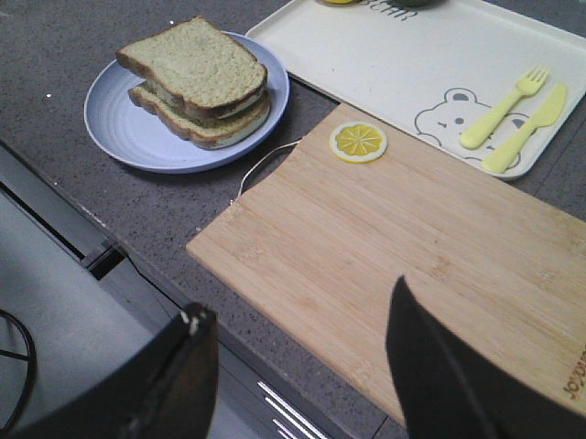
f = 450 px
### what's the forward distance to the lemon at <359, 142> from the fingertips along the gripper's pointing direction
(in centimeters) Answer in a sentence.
Along where the gripper points, the separation between its tips and the lemon at <359, 142> is 35.6cm.

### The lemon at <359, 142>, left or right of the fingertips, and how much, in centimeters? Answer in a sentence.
In the left-right direction, the lemon at <359, 142> is displaced from the claw by 6.5cm to the right.

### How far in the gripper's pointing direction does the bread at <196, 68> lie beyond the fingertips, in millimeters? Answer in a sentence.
Moving straight along its axis, the tool tip reaches the level of the bread at <196, 68> after 401mm.

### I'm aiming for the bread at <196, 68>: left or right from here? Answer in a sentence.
The side of the gripper that the bread at <196, 68> is on is the left.

